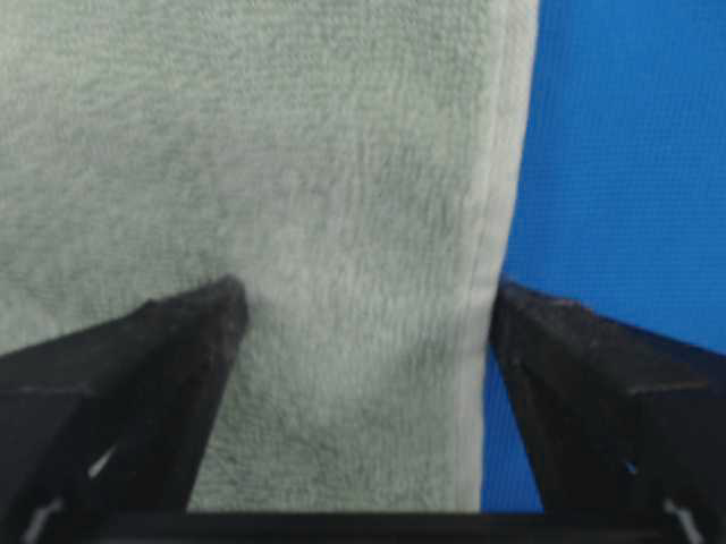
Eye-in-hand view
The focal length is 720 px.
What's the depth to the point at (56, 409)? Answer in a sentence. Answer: It's about 3.5 inches away.
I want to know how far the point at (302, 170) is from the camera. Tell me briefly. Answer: Depth: 6.2 inches.
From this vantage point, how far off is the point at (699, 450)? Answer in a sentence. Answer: I'd estimate 3.5 inches.
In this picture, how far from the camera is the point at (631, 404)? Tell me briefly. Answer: Approximately 3.8 inches.
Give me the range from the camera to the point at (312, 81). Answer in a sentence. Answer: I'd estimate 6.0 inches.
